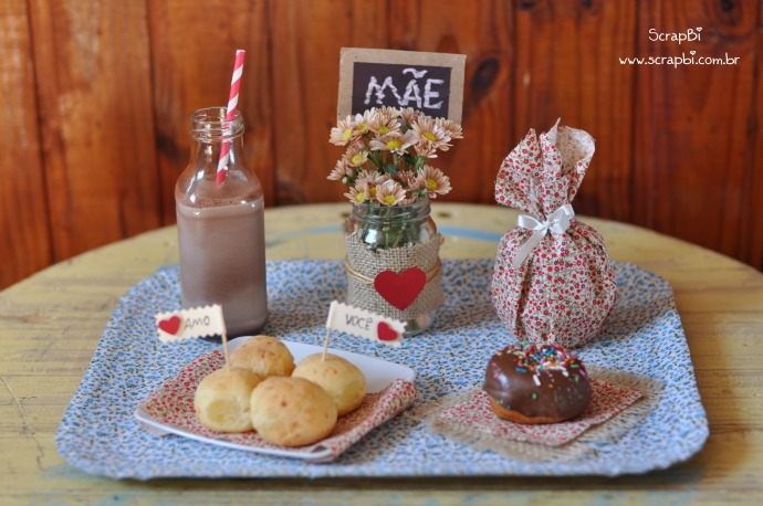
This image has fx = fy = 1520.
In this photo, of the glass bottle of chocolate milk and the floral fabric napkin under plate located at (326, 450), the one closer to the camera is the floral fabric napkin under plate.
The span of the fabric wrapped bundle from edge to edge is 7.3 cm.
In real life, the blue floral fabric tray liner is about 42.8 cm long.
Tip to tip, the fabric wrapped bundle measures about 14.8 cm.
